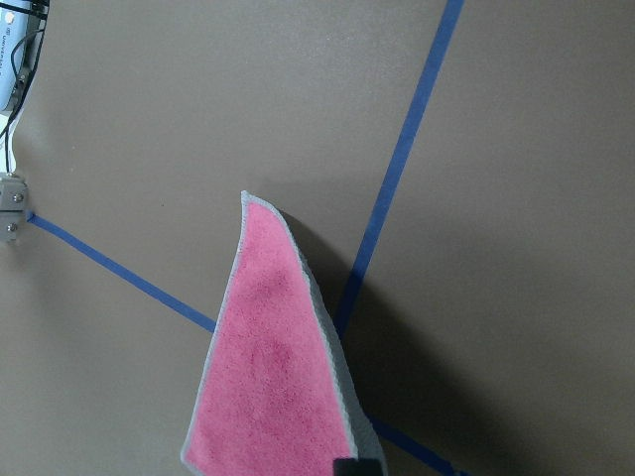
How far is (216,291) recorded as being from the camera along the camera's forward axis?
366 millimetres

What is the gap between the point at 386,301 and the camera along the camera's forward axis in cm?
30.0

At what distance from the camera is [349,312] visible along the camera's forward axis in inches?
12.24

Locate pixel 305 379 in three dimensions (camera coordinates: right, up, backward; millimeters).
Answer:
(-9, -100, -319)

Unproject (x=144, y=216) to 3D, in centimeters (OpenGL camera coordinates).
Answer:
(-15.3, 1.7, -40.3)

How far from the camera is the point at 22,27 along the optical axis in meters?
0.552

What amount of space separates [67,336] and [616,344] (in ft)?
1.523

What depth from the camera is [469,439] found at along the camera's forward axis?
0.277 meters

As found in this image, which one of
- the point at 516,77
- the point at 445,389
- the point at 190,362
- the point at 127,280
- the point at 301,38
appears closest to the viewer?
the point at 516,77

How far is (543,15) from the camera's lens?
255 millimetres

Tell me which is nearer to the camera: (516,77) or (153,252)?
(516,77)

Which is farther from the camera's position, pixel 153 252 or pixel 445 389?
pixel 153 252

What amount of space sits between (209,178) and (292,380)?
0.170 metres

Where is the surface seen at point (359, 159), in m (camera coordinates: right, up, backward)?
(0.028, 0.052, -0.308)

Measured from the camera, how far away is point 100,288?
43.2 centimetres

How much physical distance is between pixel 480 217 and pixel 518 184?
28 mm

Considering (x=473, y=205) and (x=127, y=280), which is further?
(x=127, y=280)

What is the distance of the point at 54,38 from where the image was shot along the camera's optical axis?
458 millimetres

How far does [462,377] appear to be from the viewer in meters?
0.278

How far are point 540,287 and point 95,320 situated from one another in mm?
386

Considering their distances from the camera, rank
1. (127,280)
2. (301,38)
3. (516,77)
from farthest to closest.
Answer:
(127,280), (301,38), (516,77)

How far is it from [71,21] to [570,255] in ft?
1.572

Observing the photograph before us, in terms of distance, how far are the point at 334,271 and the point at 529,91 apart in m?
0.162
